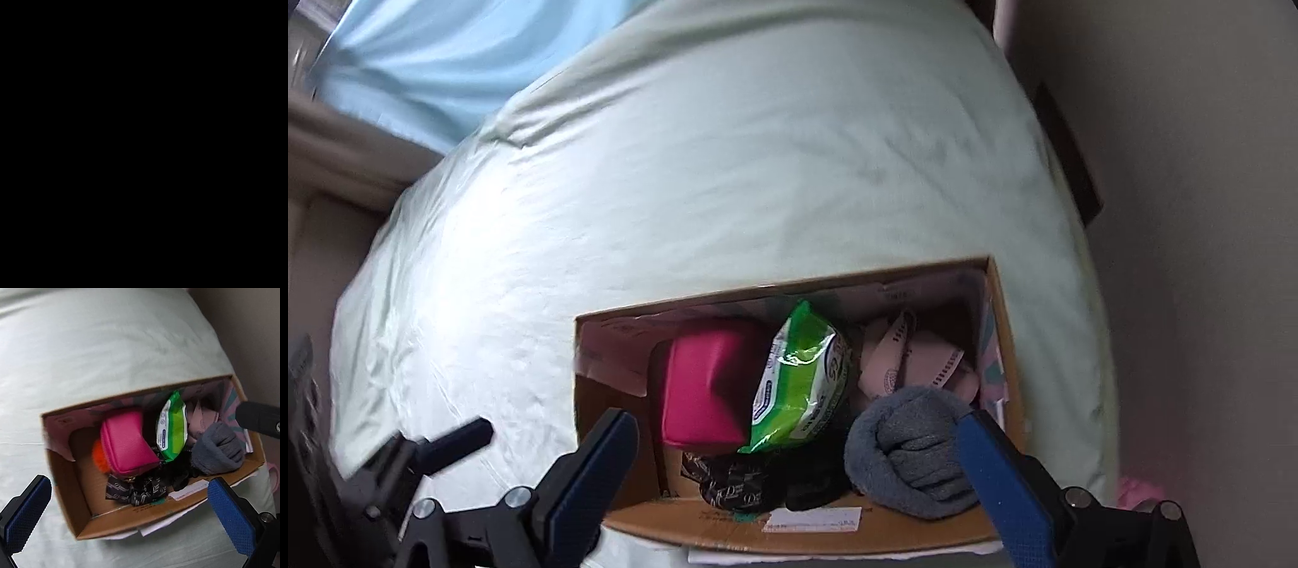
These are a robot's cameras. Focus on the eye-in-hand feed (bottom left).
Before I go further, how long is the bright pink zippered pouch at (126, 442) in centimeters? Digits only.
8.7
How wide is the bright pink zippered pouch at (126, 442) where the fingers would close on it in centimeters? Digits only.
5.6
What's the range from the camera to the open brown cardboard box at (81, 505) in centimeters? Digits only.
26.1
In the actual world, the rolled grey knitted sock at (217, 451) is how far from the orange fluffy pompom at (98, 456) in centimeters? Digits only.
17.1
